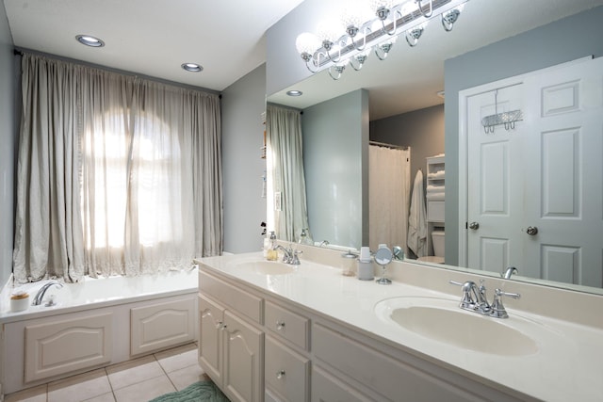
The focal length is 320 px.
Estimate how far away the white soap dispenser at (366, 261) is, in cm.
159.8
